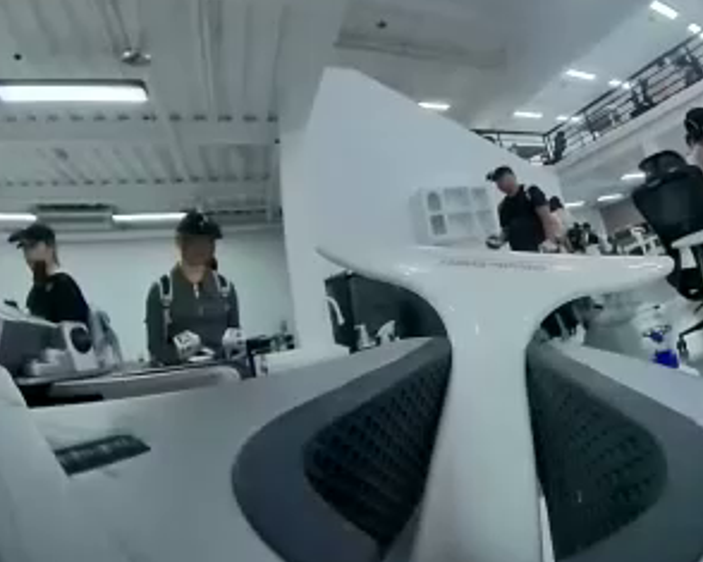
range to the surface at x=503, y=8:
486.8 cm
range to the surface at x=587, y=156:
518.4 cm
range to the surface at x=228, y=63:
248.1 cm
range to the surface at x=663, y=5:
351.9 cm
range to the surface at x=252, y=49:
233.8 cm
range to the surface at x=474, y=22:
532.8 cm
